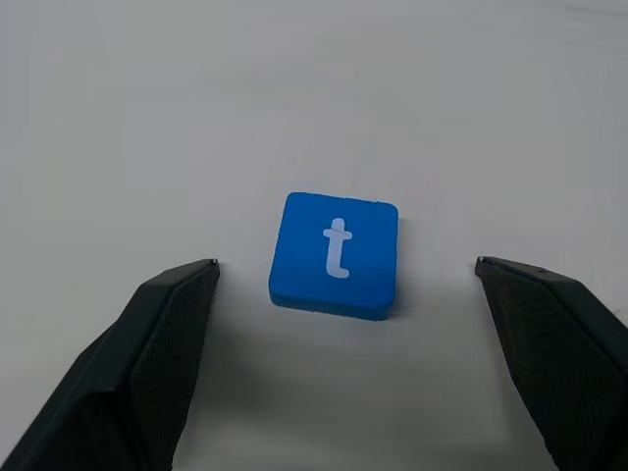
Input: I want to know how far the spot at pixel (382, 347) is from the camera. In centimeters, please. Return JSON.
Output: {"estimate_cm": 9.5}
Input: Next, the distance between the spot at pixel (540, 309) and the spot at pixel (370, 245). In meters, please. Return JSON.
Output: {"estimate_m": 0.039}
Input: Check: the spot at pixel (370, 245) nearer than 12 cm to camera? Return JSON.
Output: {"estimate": true}
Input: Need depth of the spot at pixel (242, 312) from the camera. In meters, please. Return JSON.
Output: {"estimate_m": 0.098}
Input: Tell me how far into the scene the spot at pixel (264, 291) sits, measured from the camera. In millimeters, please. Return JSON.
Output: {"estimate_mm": 101}
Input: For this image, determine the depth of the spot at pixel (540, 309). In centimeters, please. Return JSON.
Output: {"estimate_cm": 7.3}
